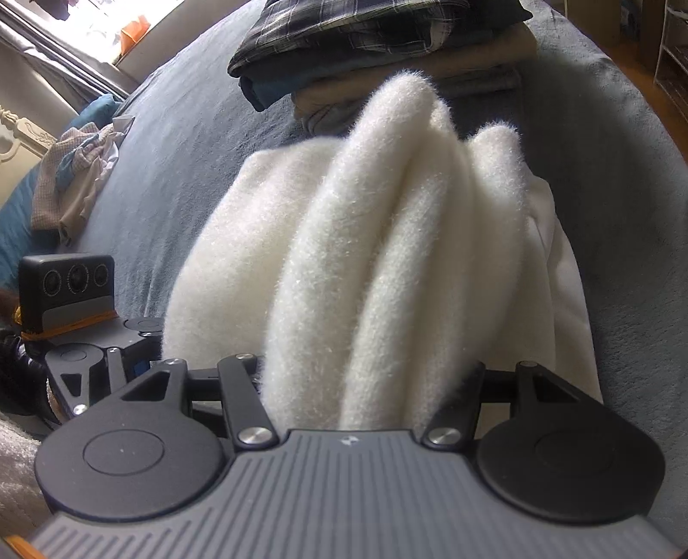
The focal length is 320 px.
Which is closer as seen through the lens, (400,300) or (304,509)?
(304,509)

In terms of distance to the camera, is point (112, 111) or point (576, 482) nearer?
point (576, 482)

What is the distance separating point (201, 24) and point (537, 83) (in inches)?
73.24

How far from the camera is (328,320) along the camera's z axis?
75 millimetres

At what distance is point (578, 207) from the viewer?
20.9cm

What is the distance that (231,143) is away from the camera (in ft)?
1.442

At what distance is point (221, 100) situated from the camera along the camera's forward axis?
523 mm

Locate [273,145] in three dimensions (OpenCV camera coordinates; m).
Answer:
(-0.100, -0.163, 0.387)

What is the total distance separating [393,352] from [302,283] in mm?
27

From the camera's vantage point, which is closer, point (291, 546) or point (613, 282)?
point (291, 546)

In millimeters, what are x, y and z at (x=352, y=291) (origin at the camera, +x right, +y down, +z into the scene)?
(0, 5, 76)

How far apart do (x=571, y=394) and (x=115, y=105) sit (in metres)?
1.649

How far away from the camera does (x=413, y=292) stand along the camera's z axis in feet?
0.243

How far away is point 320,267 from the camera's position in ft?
0.251

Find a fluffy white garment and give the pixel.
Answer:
(387, 240)

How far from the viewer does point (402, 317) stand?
2.87 inches

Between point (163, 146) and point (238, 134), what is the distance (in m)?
0.287

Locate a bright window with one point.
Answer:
(107, 16)

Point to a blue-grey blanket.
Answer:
(180,142)

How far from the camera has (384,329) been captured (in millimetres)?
72
